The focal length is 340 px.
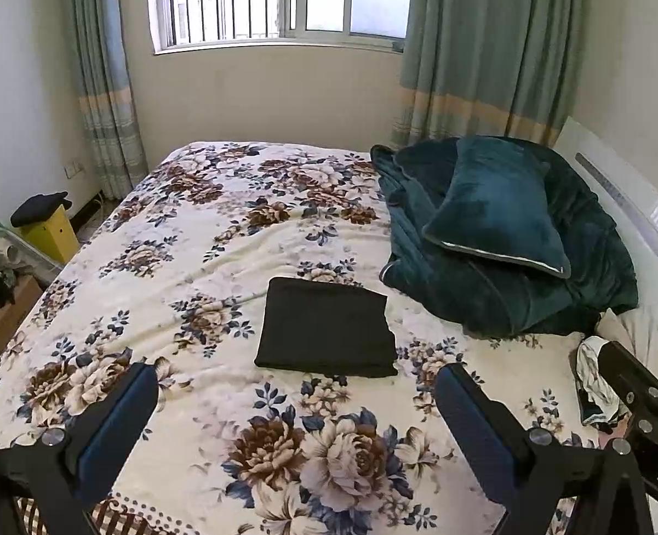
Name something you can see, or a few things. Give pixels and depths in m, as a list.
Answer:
- plump rectangular teal pillow [501, 216]: 0.847 m

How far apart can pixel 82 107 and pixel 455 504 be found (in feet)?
8.801

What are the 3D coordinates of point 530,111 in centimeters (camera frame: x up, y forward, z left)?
(82.8, 144.4, -111.0)

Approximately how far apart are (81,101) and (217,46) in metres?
1.015

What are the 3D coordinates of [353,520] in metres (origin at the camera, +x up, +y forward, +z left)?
(-0.491, 0.522, -0.062)

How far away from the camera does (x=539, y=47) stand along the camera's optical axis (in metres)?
1.177

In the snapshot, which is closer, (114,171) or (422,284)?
(422,284)

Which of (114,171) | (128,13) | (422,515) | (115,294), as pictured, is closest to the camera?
(422,515)

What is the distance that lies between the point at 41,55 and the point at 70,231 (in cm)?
116.7

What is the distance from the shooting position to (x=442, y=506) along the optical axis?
1.799 feet

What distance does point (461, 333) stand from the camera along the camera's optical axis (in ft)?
2.954

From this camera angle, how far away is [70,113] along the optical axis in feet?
5.233

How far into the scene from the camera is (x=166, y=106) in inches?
70.61

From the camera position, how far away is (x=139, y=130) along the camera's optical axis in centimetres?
192.3

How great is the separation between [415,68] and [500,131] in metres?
0.578

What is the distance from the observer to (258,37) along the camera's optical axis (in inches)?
66.03

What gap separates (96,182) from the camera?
2.034 metres

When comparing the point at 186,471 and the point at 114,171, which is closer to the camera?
the point at 186,471
